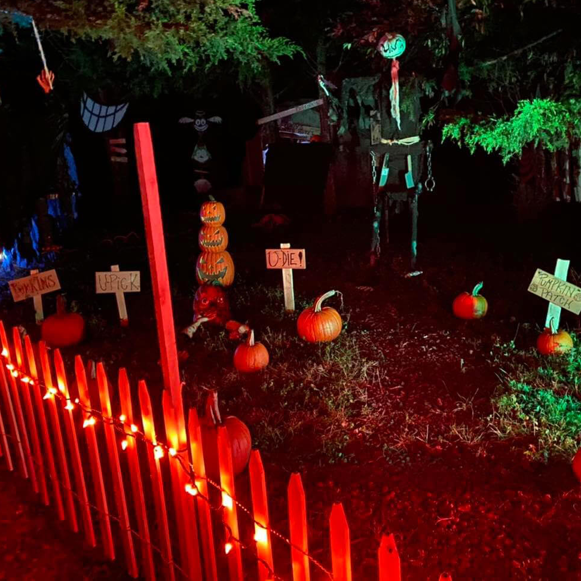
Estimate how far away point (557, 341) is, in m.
4.836
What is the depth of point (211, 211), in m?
5.215
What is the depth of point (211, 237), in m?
5.309
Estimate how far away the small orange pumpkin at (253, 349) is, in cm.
473.0
